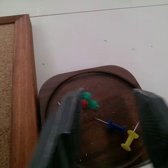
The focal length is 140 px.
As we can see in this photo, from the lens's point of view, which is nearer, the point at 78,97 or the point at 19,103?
the point at 78,97

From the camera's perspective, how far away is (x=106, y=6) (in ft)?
0.81

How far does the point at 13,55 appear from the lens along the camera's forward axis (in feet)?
0.49

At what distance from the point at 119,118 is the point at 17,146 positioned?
80 millimetres

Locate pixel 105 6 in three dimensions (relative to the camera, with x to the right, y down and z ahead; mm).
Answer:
(40, -141, 247)

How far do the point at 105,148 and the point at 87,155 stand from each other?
0.01 metres

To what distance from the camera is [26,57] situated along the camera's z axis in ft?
0.47

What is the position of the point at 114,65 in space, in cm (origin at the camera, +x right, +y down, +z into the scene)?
(3.4, -2.0, 15.0)

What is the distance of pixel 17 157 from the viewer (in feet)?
0.30

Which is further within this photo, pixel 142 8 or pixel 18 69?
pixel 142 8

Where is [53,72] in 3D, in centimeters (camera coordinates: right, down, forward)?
(-3.3, -1.2, 15.1)

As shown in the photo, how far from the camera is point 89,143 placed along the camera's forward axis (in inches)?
4.13

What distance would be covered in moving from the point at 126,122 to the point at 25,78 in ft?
0.32

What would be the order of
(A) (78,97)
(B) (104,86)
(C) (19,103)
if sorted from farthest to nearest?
(B) (104,86) → (C) (19,103) → (A) (78,97)

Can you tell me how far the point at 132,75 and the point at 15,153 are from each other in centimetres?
12.2

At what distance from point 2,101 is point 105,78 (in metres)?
0.10

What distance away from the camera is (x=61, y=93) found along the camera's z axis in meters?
0.13

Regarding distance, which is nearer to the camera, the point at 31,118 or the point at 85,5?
the point at 31,118

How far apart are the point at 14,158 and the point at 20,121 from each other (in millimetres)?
27

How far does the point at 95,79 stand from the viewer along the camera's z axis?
0.14 meters

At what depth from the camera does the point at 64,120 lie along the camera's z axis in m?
0.07

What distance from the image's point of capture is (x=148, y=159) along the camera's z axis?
99 mm

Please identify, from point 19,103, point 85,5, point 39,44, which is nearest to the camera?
point 19,103
